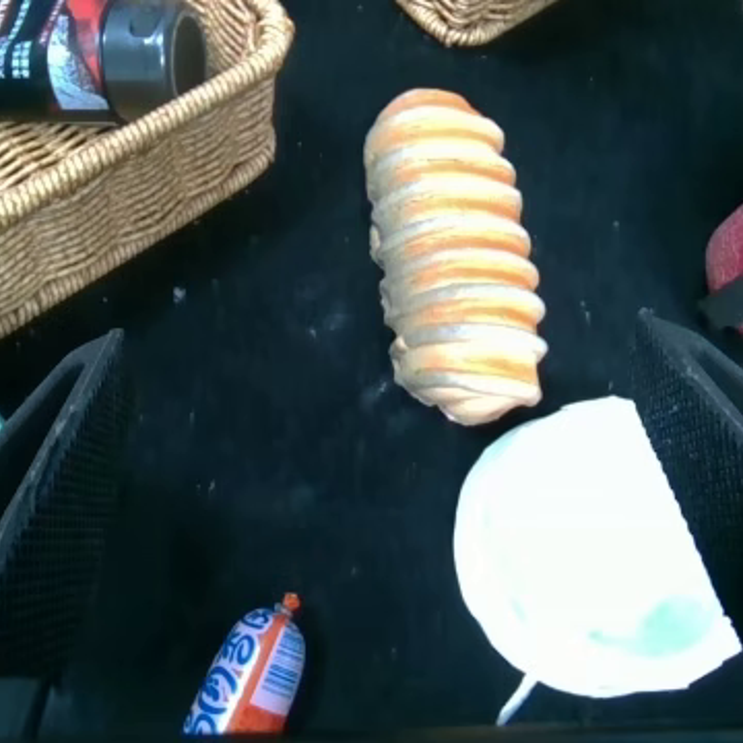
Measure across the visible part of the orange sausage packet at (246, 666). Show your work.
Actual span ≈ 2.8 cm
Endpoints: (218, 653), (298, 691)
Apparent span = √((298 - 218)² + (691 - 653)²) = 89 px
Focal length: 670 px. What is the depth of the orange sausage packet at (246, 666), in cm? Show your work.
Depth = focal length × actual span / apparent span = 670 × 2.8 / 89 = 21.1 cm
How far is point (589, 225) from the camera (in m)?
0.31
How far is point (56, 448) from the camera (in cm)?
8.6
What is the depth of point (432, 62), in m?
0.33
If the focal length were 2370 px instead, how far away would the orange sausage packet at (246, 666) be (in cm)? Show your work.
Depth = focal length × actual span / apparent span = 2370 × 2.8 / 89 = 74.6 cm
